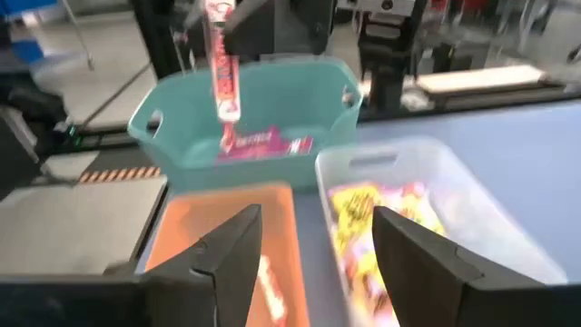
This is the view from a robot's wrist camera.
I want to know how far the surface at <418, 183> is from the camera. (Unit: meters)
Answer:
Approx. 0.348 m
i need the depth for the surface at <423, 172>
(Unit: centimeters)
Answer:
Approx. 33.9 cm
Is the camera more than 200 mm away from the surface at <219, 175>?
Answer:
Yep
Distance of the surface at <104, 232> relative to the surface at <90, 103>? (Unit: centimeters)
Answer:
Approx. 196.0 cm
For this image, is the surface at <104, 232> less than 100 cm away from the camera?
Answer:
Nope
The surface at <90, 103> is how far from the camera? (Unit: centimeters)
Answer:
Approx. 285.3 cm
